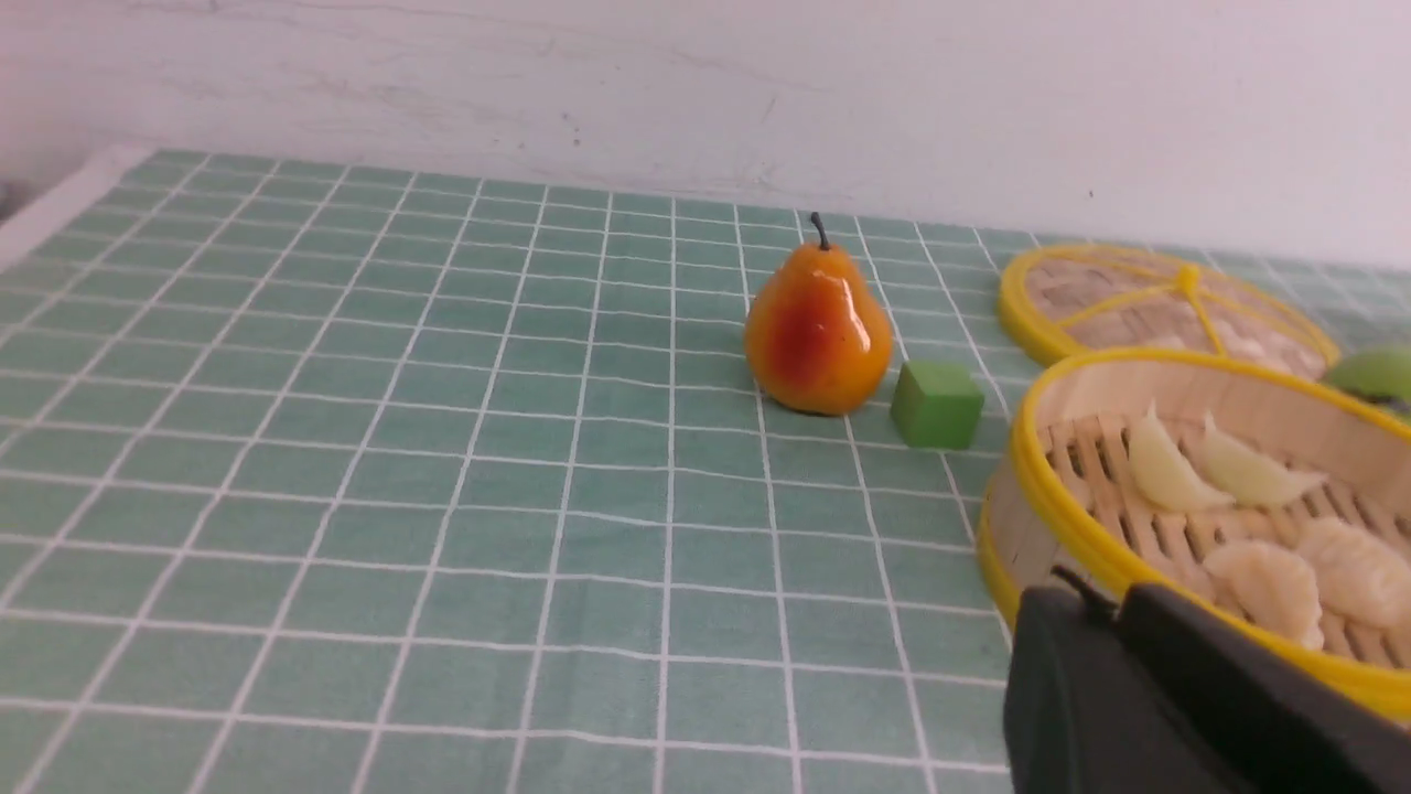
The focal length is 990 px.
Query: To grasp the green cube at pixel (x=938, y=398), what opening width is needed?
Result: roughly 4.6 centimetres
Query: What is the depth value of the green cube at pixel (x=938, y=398)?
Result: roughly 51.0 centimetres
